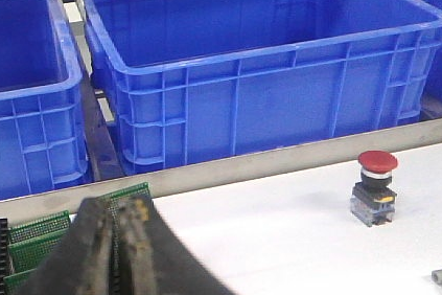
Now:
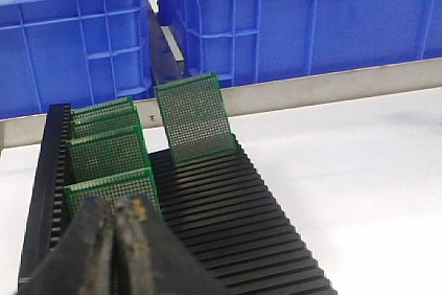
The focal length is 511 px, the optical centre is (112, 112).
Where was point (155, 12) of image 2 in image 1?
[89, 74]
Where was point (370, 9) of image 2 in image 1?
[286, 97]
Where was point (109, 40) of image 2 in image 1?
[44, 134]
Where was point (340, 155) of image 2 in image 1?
[262, 247]
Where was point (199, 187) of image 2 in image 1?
out of view
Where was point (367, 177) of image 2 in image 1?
[285, 274]
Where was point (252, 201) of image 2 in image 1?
out of view
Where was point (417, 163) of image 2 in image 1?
[329, 257]
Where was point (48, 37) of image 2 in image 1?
out of view
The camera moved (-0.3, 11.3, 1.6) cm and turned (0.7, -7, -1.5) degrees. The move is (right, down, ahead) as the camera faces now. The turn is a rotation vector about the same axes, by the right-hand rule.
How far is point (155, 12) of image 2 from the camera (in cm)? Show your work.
In image 1: (89, 74)
Lens distortion: small
With the camera's turn undone = (89, 74) rotated by (-0.7, 7, 1.5) degrees = (152, 80)
Disparity in y = 80 - 12 = 68 px
Pixels from centre = 80 - 112 = -32 px
Depth = (focal length * move down - pixels from centre * move ahead) / disparity = (511 * 11.3 - (-32) * 1.6) / 68 = (5774.3 - (-51.2)) / 68 = 5825.5 / 68 = 85.7 cm
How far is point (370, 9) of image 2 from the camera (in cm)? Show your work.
In image 1: (286, 97)
Lens distortion: small
With the camera's turn undone = (286, 97) rotated by (-0.7, 7, 1.5) degrees = (359, 108)
Disparity in y = 108 - 9 = 99 px
Pixels from centre = 108 - 112 = -4 px
Depth = (focal length * move down - pixels from centre * move ahead) / disparity = (511 * 11.3 - (-4) * 1.6) / 99 = (5774.3 - (-6.4)) / 99 = 5780.7 / 99 = 58.4 cm
